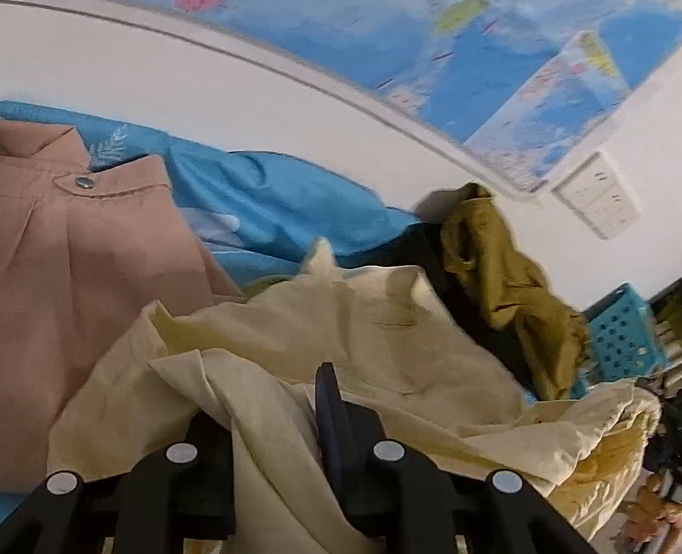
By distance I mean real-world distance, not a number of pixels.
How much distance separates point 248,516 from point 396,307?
0.333m

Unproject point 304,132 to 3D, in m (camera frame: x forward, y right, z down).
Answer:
(0.333, -0.030, -0.129)

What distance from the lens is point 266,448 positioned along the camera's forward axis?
84 mm

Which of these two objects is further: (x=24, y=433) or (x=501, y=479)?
(x=24, y=433)

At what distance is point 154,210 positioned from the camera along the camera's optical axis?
10.43 inches

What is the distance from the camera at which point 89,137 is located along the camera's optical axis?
26.2cm

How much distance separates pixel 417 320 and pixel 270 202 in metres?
0.185

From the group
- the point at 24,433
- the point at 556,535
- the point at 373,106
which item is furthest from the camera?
the point at 373,106

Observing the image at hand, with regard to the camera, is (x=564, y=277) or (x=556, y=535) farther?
(x=564, y=277)

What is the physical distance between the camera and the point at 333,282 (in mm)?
357

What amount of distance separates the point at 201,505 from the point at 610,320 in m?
1.020

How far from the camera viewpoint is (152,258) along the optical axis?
25.3cm

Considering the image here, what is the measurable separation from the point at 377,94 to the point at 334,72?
43 mm

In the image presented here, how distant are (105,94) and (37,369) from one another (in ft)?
0.726

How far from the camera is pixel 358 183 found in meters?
0.402

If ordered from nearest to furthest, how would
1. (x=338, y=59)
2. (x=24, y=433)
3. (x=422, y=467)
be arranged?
(x=422, y=467) < (x=24, y=433) < (x=338, y=59)

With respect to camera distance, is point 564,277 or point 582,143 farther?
point 564,277

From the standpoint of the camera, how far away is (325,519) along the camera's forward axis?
7.0cm

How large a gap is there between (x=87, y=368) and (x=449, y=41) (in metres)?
0.347

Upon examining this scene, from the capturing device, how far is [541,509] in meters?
0.060

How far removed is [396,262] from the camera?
1.490ft

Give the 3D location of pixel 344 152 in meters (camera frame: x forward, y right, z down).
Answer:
(0.362, 0.005, -0.119)

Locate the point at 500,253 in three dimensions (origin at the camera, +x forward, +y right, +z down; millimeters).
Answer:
(444, 192, -28)
